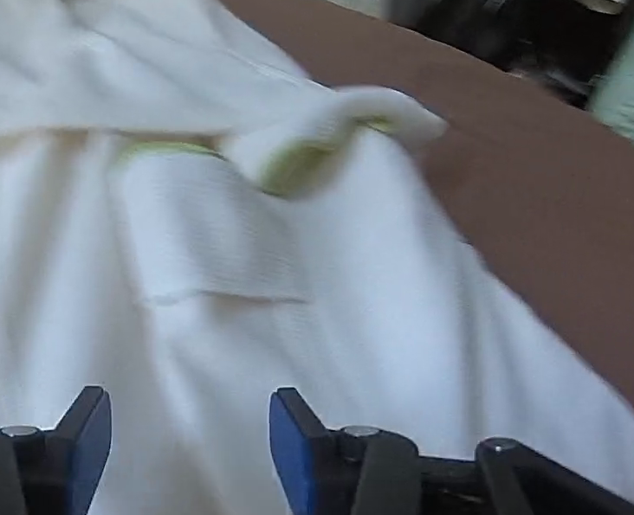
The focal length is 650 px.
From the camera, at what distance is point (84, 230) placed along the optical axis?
23.9 centimetres

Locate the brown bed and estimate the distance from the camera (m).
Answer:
(566,168), 0.607 m

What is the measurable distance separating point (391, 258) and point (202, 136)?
0.357ft

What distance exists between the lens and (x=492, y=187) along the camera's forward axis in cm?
48.8

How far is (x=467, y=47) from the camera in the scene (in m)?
1.083

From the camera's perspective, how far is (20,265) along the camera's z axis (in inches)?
8.58

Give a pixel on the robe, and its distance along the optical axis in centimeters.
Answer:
(3, 254), 21.8 centimeters

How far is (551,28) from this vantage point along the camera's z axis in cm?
110.9

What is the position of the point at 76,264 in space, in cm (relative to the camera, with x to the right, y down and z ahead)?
(-8.9, 0.2, 22.7)

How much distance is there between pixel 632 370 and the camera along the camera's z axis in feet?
1.270

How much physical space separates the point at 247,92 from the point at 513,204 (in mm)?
235

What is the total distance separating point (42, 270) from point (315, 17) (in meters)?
0.478

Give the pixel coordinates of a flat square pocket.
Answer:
[219, 237]

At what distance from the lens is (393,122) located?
14.56 inches

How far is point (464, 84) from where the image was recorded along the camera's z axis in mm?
651

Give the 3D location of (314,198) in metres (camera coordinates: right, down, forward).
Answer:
(-0.001, -0.030, 0.328)

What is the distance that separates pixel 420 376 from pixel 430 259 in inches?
2.52
